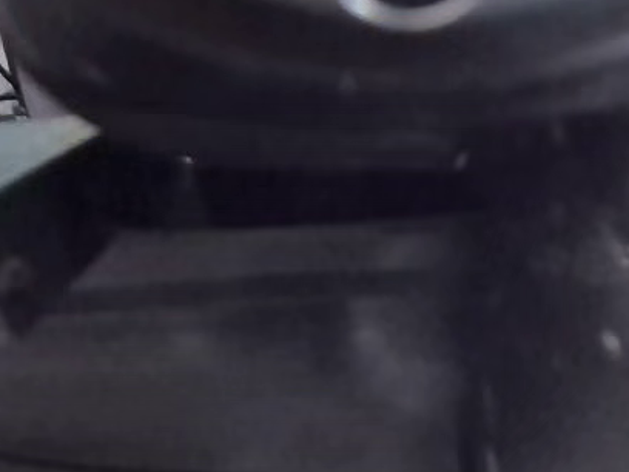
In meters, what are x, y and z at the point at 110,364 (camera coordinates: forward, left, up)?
(0.089, 0.036, -0.024)

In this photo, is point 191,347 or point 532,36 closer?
point 532,36

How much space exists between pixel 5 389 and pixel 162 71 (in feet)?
0.235

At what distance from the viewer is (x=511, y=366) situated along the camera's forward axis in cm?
6.6

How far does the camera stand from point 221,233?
0.082m

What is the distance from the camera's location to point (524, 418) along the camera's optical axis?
6.2cm

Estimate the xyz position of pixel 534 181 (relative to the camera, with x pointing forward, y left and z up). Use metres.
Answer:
(0.058, -0.029, 0.008)

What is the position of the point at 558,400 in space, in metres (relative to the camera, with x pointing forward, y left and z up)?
(0.057, -0.033, -0.023)

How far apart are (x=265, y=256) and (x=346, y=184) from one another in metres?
0.018

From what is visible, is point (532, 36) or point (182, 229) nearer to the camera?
point (532, 36)

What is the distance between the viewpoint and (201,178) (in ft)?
0.265

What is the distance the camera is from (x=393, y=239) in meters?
0.075

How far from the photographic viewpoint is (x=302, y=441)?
0.286 feet

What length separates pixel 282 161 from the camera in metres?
0.064

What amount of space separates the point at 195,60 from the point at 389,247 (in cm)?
3.8

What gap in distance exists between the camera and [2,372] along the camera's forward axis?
9.2 cm

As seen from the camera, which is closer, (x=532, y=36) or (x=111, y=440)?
(x=532, y=36)

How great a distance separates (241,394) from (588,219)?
0.067 metres

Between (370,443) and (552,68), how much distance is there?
7.0 cm

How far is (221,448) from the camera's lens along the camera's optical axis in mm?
90

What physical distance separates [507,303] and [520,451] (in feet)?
0.076
